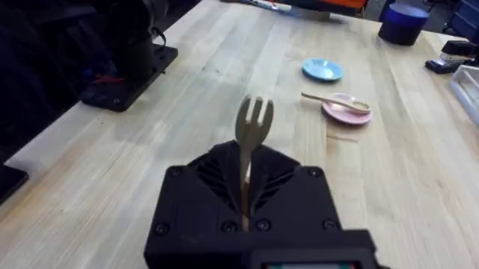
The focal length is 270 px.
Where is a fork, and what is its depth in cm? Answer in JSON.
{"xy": [251, 130], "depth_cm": 19.7}
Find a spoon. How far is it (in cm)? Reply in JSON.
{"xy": [360, 107], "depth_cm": 43.2}
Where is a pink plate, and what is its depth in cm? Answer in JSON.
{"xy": [337, 110], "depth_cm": 43.7}
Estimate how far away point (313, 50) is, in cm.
61.3
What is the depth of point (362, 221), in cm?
29.6
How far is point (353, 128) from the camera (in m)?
0.418
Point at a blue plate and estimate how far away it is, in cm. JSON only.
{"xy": [322, 69], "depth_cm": 53.9}
